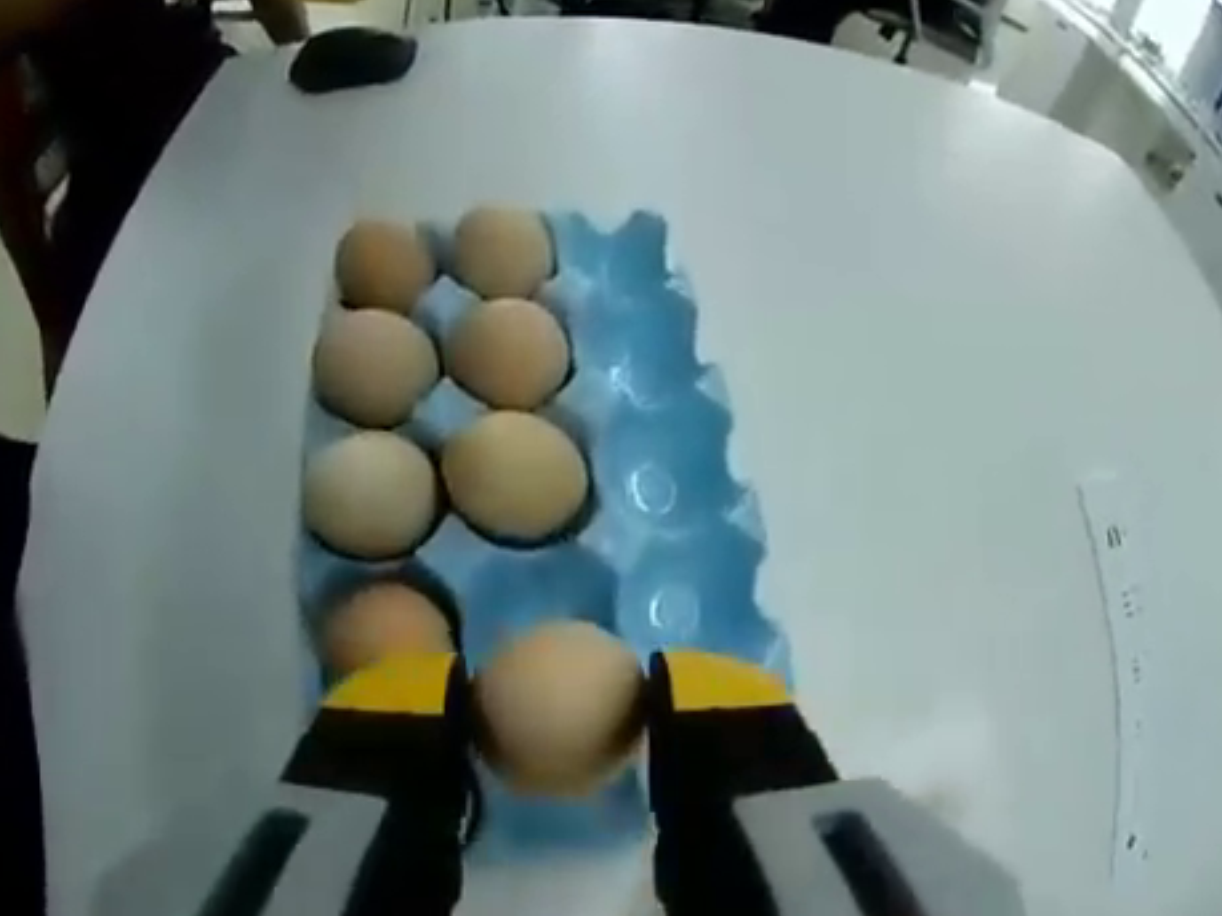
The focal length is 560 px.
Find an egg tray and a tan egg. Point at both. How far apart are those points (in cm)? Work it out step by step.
Egg tray: at (661, 555), depth ≈ 17.0 cm
Tan egg: at (512, 467), depth ≈ 15.8 cm
Gap in the image plane ≈ 5.5 cm
Depth gap = 17.0 − 15.8 = 1.2 cm
Distance = √(gap in the image plane² + depth gap²) = √(5.5² + 1.2²) = 5.6 cm
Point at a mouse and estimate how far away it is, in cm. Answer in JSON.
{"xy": [342, 57], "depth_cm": 33.4}
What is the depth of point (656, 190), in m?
0.295
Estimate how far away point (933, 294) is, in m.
0.272
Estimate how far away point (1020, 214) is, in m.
0.329
